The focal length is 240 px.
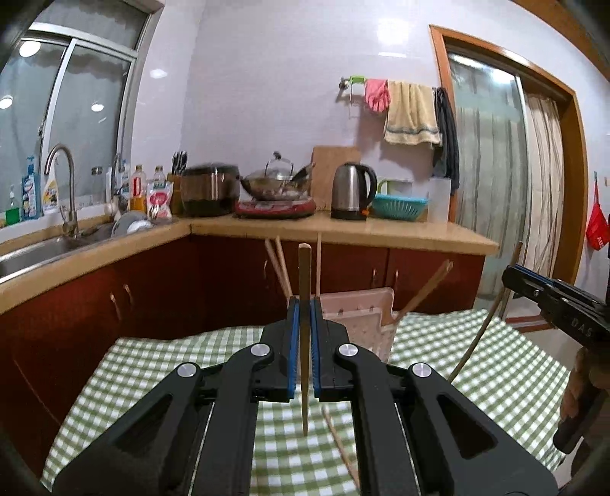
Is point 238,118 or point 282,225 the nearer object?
point 282,225

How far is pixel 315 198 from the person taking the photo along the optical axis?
1.185 meters

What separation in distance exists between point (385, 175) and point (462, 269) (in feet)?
2.212

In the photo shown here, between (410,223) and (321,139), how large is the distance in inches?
25.52

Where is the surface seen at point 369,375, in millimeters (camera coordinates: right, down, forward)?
(20, 40, 63)

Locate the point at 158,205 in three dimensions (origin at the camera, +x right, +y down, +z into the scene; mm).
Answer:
(-682, -190, 929)

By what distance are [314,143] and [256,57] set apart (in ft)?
2.418

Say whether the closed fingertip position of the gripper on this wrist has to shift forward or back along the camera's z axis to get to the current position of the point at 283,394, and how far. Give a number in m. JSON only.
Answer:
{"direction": "back", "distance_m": 0.068}

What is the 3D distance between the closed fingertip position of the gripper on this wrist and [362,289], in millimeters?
643

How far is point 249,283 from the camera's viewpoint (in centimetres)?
81.8

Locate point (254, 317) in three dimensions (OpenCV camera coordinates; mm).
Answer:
(-194, 269, 852)

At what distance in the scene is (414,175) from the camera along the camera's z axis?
1.106 metres

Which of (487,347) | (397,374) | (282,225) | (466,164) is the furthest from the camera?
(466,164)

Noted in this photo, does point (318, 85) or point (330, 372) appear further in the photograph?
point (318, 85)

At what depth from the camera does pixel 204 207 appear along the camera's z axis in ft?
2.987

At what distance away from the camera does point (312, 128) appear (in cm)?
116.2

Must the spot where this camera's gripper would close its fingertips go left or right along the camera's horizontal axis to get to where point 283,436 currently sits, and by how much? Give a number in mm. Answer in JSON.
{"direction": "left", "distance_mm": 30}

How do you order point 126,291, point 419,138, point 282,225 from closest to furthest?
1. point 126,291
2. point 282,225
3. point 419,138

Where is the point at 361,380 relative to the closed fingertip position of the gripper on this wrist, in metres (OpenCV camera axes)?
(0.017, 0.005, -0.070)

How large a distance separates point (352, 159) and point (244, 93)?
78.6 cm

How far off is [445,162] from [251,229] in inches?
38.11

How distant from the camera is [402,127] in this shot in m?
1.001

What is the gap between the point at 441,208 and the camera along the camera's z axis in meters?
0.917

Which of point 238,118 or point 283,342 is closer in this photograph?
point 283,342

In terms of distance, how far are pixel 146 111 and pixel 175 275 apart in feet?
3.431

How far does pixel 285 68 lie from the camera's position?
43.11 inches

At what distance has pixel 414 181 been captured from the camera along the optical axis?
1113 millimetres
